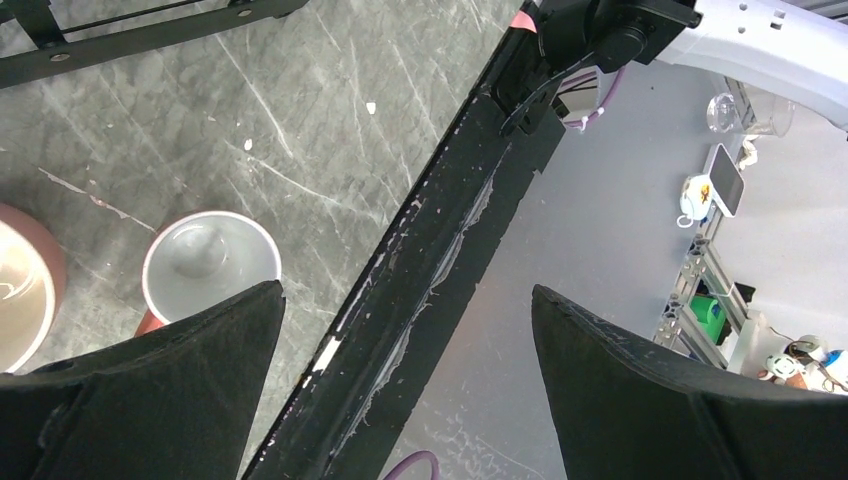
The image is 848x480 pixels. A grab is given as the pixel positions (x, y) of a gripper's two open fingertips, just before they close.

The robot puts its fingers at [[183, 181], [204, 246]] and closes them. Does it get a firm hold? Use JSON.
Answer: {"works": true}

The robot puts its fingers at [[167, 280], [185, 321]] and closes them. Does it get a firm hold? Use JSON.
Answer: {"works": false, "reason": "finger_hits_object"}

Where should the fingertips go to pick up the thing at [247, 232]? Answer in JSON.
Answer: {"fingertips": [[174, 194], [195, 237]]}

